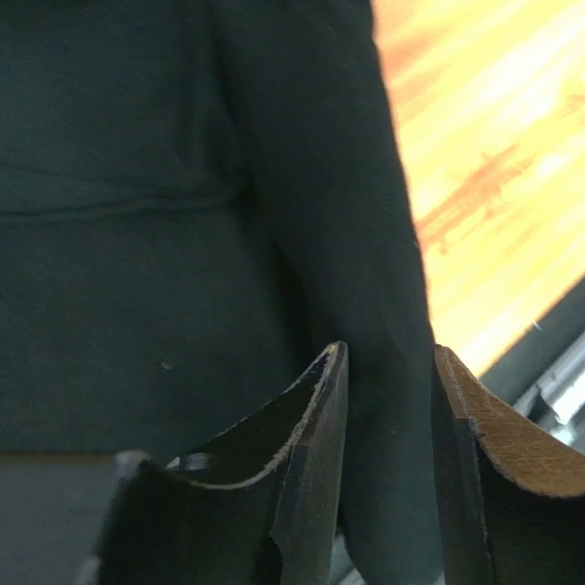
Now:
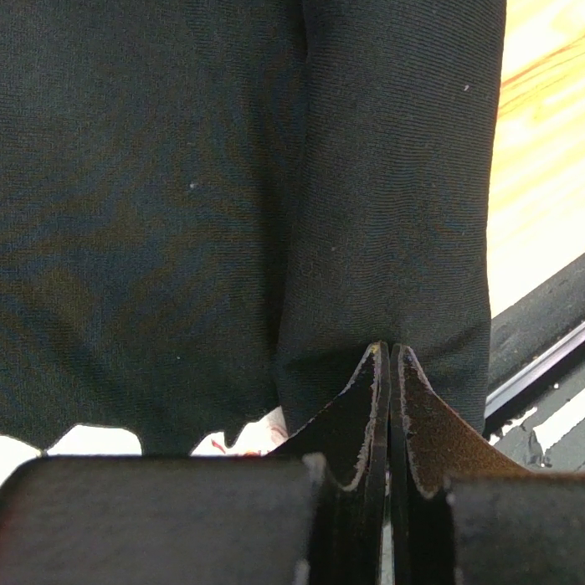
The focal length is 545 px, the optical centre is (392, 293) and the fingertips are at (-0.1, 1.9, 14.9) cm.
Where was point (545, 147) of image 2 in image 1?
[455, 274]
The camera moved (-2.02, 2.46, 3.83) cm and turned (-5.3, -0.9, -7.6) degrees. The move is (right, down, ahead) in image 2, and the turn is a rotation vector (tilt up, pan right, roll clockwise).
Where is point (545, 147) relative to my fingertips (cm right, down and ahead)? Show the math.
Match in image 1: (455, 274)
Lens distortion: small
Corrected for the turn = (455, 274) rotated by (5.3, 0.9, 7.6) degrees = (469, 232)
Shift in y = 232 - 147 = 85 px
Pixels from centre = 232 - 293 = -61 px
Depth = (focal length * move down - pixels from centre * move ahead) / shift = (545 * 2.46 - (-61) * 3.83) / 85 = (1340.7 - (-233.63)) / 85 = 1574.33 / 85 = 18.5 cm
Right of the camera = (x - centre x) * depth / focal length = (545 - 392) * 18.5 / 545 = 5.2 cm
Down from the camera = (y - centre y) * depth / focal length = (147 - 293) * 18.5 / 545 = -5.0 cm
Offset = (right, down, depth) - fingertips = (5.2, -5.0, 18.5) - (-0.1, 1.9, 14.9) = (5.3, -6.9, 3.6) cm
Is that point where the fingertips would close? no
